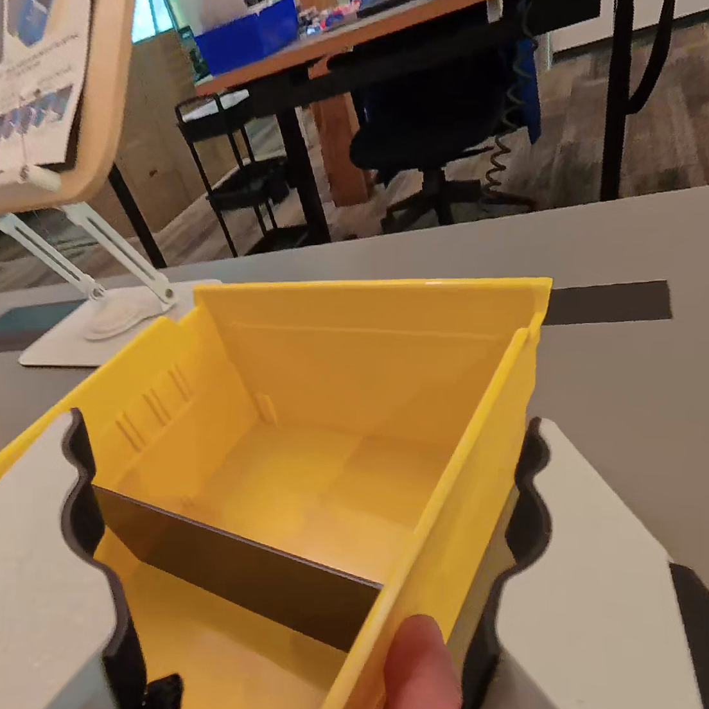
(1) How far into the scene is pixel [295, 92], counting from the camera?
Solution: 1.673 metres.
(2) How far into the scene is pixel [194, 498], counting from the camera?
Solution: 0.311 metres.
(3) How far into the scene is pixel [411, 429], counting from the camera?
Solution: 0.302 metres.
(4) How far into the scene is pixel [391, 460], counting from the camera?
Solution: 0.300 metres.
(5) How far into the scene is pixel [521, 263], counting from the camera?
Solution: 0.467 metres.
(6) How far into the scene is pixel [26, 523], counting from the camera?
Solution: 0.080 metres.
